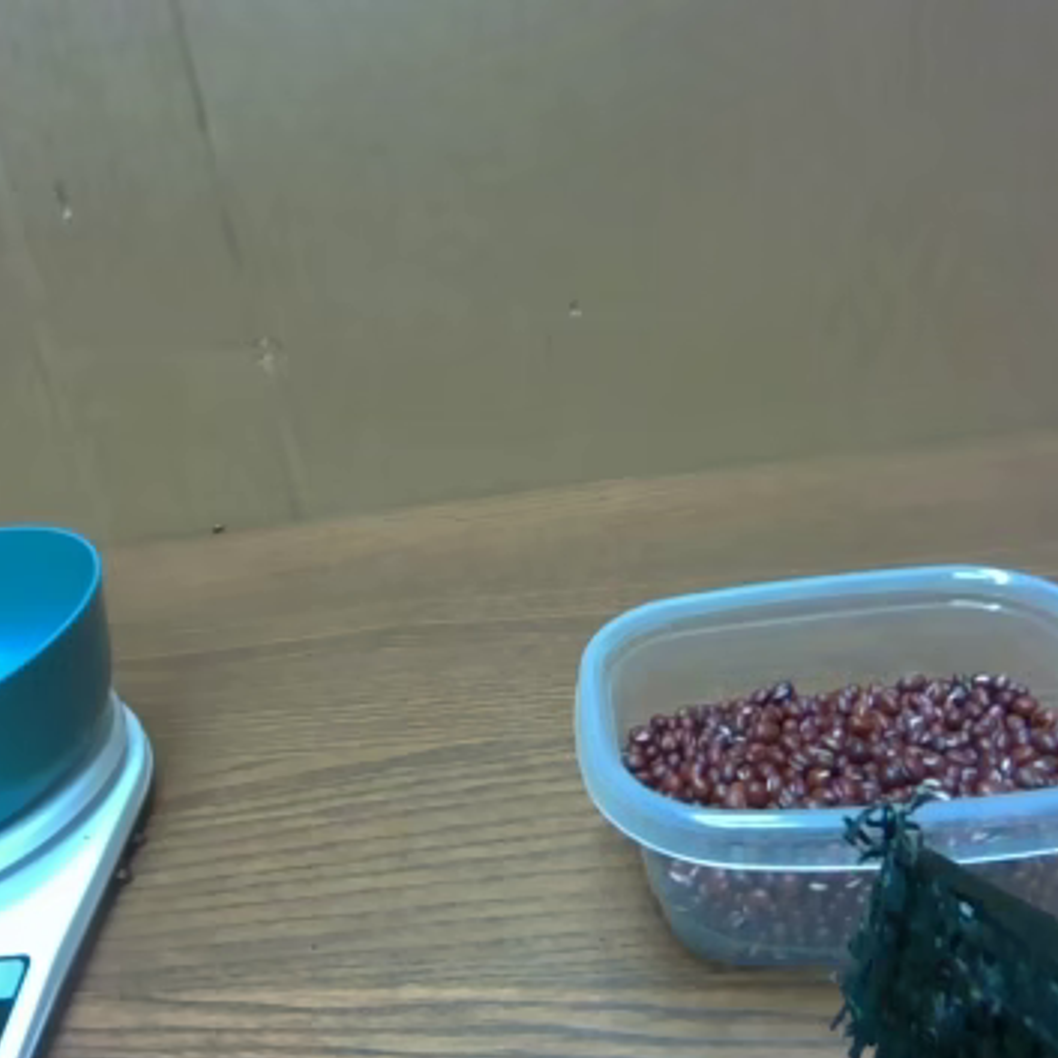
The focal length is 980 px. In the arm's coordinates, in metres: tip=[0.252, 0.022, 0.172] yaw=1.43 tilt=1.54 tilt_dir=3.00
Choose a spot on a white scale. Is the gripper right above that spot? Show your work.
White scale: at (25, 885)
Going straight down, the gripper lands: below the image
Error right in the image ≈ -0.165 m
Error up in the image ≈ 0.184 m
Image right, in the arm's axes = (cos(yaw), sin(yaw)) = (cos(1.43), sin(1.43)) = (0.140, 0.990)
Image up, in the arm's axes = (-sin(yaw), cos(yaw)) = (-0.990, 0.140)
Move = error right * image right + error up * image up = -0.165 * (0.140, 0.990) + 0.184 * (-0.990, 0.140) = (-0.205, -0.138) m
Target = tip + move = (0.252, 0.022) + (-0.205, -0.138) = (0.047, -0.116) m
Length of the move = sqrt((-0.205)^2 + (-0.138)^2) = 0.247 m
Lined up (within 0.02 m)? 0.247 >= 0.02, so no
